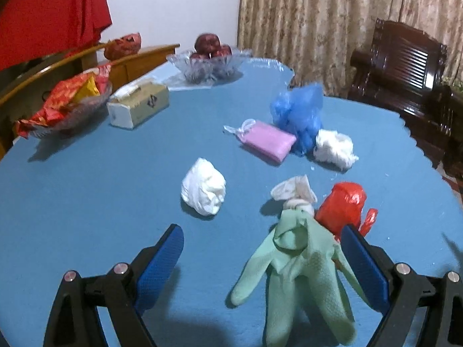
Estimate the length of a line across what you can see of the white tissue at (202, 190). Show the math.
Actual span ~ 4.4 cm
Edges: (191, 206), (218, 171)
Span in the image = sqrt((218 - 191)**2 + (206 - 171)**2) = 44 px
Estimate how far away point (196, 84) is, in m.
0.551
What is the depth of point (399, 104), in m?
1.110
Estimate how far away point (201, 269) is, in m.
0.159
